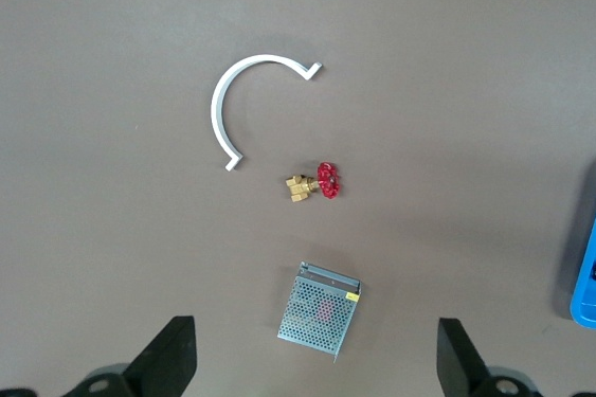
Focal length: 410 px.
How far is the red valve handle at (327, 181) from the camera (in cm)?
57.6
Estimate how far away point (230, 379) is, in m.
0.698
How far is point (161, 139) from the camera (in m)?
0.612
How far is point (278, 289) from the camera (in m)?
0.657
